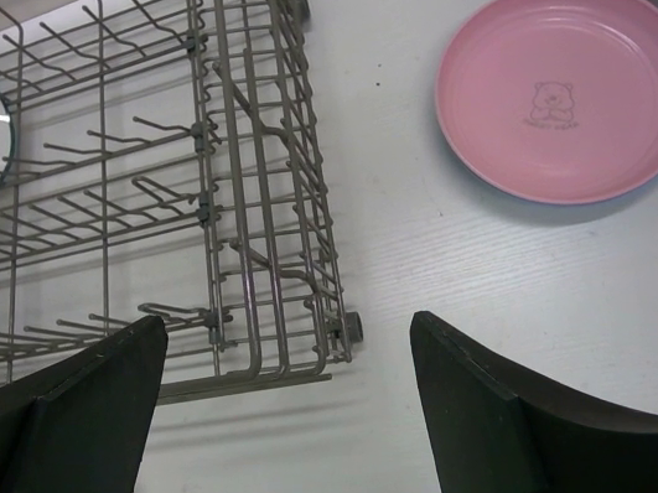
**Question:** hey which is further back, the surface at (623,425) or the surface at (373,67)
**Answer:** The surface at (373,67)

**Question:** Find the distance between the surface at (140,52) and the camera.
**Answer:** 21.2 inches

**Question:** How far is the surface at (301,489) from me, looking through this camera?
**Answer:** 15.9 inches

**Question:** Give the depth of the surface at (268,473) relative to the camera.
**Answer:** 16.2 inches

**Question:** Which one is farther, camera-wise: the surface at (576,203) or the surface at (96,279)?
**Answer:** The surface at (96,279)

